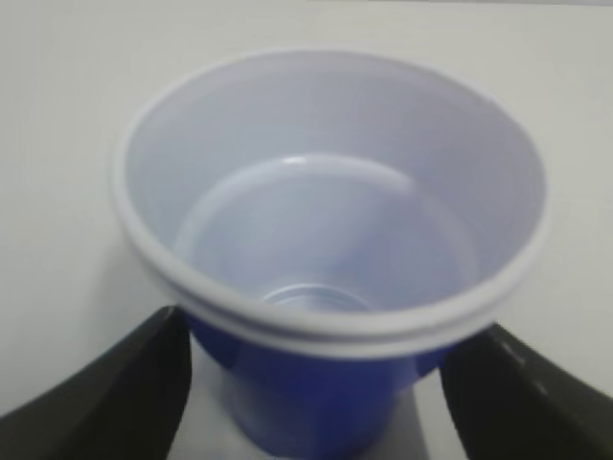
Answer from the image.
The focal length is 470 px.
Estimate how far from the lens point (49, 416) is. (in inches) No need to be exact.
3 in
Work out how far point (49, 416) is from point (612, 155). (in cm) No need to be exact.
24 cm
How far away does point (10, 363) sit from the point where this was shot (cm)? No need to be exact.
14 cm
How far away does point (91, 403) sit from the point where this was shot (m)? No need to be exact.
0.07 m
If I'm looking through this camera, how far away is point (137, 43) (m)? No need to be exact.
0.29 m
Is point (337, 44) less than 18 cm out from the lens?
no
